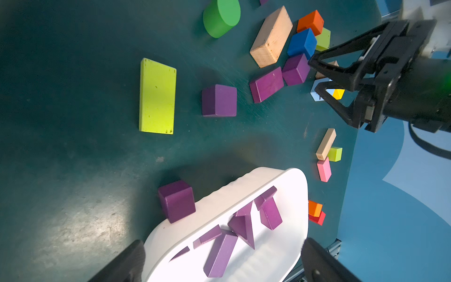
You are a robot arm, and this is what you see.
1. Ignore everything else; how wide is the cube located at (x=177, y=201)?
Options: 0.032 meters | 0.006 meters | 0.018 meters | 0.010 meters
0.032 meters
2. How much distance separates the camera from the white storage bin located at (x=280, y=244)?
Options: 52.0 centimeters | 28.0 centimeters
28.0 centimeters
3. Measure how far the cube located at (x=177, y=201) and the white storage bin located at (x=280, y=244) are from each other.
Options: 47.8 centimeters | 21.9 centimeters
21.9 centimeters
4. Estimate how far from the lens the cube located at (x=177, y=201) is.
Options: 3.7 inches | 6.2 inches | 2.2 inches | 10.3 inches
6.2 inches
